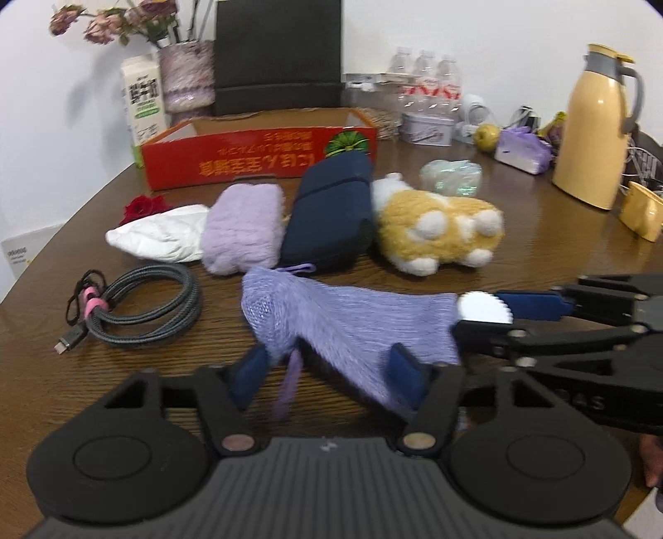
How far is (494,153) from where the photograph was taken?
1.964ft

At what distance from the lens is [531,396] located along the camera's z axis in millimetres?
74

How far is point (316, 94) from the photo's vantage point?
0.53m

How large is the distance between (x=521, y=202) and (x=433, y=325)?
12.62 inches

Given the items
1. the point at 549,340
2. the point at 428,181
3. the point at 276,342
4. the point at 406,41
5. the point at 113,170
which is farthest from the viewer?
the point at 113,170

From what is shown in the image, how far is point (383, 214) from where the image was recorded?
0.22 metres

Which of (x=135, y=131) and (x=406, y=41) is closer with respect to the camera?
(x=135, y=131)

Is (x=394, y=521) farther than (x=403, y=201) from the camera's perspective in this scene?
No

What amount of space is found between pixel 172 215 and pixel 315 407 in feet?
0.73

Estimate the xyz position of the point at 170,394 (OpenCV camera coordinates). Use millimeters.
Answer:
(-49, 36, 82)

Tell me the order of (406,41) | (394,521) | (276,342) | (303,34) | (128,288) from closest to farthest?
(394,521)
(276,342)
(128,288)
(303,34)
(406,41)

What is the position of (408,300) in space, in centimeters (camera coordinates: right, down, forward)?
(5.0, 1.5, 19.2)

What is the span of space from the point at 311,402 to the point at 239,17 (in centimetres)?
64.3

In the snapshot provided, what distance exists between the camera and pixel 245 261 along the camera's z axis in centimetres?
21.2

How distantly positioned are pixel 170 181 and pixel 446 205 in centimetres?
35.9

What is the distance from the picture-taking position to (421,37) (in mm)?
562

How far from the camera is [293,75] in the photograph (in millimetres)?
508

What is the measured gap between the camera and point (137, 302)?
0.661 feet

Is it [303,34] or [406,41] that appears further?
[406,41]

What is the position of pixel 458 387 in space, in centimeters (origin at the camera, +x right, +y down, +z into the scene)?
(3.8, 3.3, 8.2)

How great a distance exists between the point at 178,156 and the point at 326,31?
375 millimetres

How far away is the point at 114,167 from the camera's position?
0.64 m

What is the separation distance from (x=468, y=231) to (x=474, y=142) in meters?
0.55
